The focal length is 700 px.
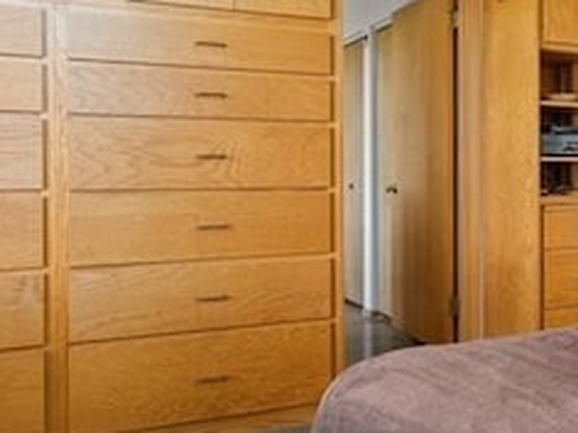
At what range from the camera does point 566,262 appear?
332 cm

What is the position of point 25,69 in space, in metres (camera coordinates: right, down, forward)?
(-0.89, -0.52, 2.62)

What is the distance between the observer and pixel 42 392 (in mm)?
2688

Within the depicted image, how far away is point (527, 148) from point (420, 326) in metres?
1.51

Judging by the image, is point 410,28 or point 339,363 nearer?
point 339,363

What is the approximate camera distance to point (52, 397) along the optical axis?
2704 mm

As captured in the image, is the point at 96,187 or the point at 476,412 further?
the point at 96,187

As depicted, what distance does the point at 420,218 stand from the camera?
4319 mm

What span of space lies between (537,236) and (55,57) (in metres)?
2.22

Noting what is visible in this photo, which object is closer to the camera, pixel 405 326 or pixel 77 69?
pixel 77 69

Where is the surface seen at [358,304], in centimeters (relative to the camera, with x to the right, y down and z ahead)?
(59, 69, 555)

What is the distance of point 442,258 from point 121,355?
1.98m

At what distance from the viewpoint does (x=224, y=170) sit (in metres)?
2.84

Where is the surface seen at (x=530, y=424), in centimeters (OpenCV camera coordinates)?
(35, 30, 98)

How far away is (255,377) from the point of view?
2.90 metres

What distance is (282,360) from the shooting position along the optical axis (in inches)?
116

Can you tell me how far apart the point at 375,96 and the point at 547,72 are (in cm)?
159

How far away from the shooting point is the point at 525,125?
3.32m

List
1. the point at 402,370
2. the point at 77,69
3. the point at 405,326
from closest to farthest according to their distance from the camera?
the point at 402,370
the point at 77,69
the point at 405,326

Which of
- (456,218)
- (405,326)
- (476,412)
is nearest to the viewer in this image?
(476,412)

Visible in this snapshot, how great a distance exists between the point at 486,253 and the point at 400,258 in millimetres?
1080

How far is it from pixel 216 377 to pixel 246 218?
2.08ft

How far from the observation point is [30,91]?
103 inches
